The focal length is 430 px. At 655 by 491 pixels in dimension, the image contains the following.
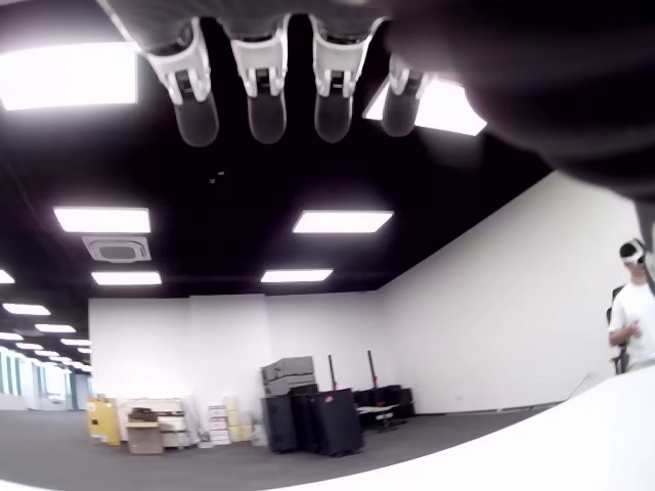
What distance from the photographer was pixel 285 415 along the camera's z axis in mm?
3743

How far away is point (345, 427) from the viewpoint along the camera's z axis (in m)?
3.289

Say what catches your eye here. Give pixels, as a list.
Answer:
- person (637,322)
